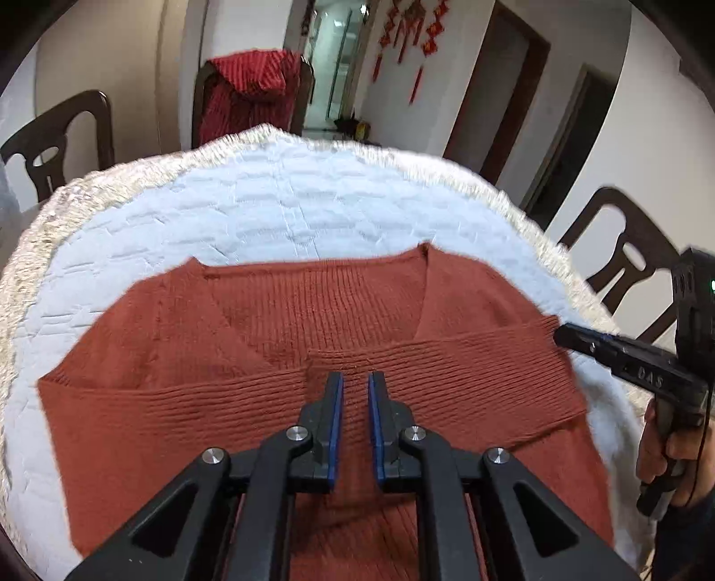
the white quilted tablecloth at [267, 209]-pixel [456, 430] closer to camera ... Pixel [456, 430]
less depth (pixel [497, 309] vs the red garment at [254, 93]) ... Pixel [497, 309]
less depth (pixel [179, 114] vs pixel [132, 326]) ... Pixel [132, 326]
nearest to cam (pixel [225, 498]|pixel [358, 544]) ... Pixel [225, 498]
sensor-to-pixel [355, 477] distance ... 4.3 inches
